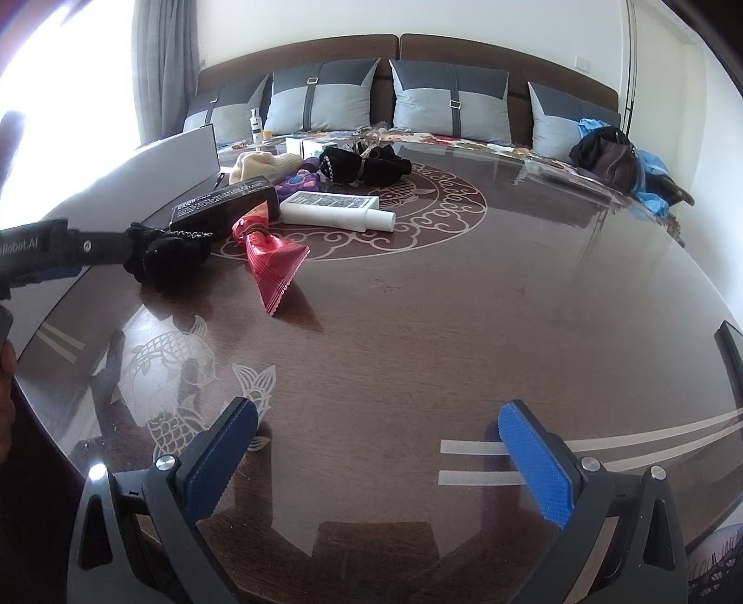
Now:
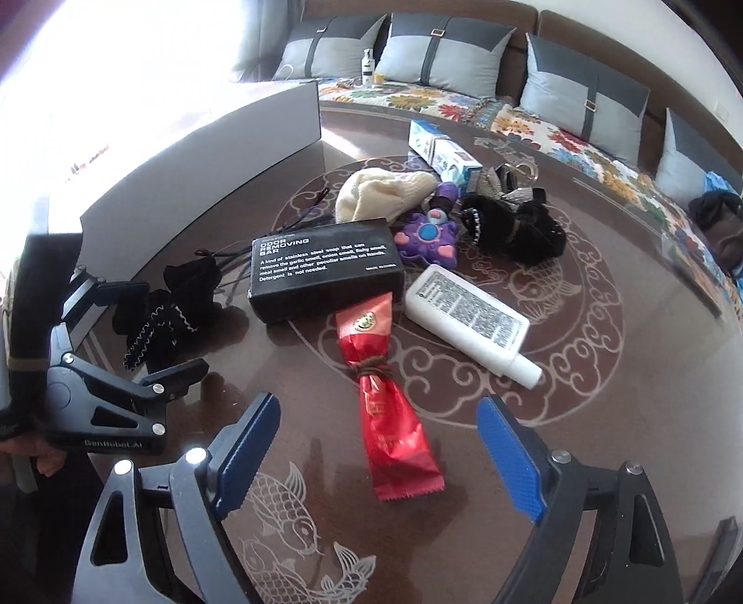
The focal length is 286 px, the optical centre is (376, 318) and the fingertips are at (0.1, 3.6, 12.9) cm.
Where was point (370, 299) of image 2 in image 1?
[252, 207]
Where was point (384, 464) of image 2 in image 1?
[265, 268]
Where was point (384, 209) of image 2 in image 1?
[262, 172]
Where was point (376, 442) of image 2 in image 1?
[257, 256]
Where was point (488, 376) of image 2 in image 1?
[355, 234]
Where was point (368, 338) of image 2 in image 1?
[250, 217]
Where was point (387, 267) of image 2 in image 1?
[262, 188]
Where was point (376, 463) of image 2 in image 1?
[261, 273]
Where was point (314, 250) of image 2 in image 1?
[213, 197]
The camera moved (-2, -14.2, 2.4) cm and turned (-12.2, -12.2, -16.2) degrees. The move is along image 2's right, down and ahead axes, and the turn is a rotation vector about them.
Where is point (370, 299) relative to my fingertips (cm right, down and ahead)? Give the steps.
Same point in image 1: (252, 207)
Lens distortion: too large to triangulate
Depth: about 17.5 cm
Right of the camera = (x - centre x) * depth / focal length = (370 - 376) * 17.5 / 286 = -0.4 cm
Down from the camera = (y - centre y) * depth / focal length = (299 - 318) * 17.5 / 286 = -1.2 cm
Offset = (right, down, depth) - fingertips = (-0.4, -1.2, 17.5) - (0.1, 3.6, 12.9) = (-0.5, -4.8, 4.6) cm
Would the fingertips close on that exact spot? no
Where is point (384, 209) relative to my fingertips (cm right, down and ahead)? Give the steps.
Same point in image 1: (262, 172)
Lens distortion: too large to triangulate
Depth: about 20.3 cm
Right of the camera: about 0.6 cm
Down from the camera: about -8.2 cm
Offset = (right, down, depth) - fingertips = (0.6, -8.2, 20.3) - (0.1, 3.6, 12.9) = (0.5, -11.8, 7.4) cm
Would the fingertips close on that exact spot? no
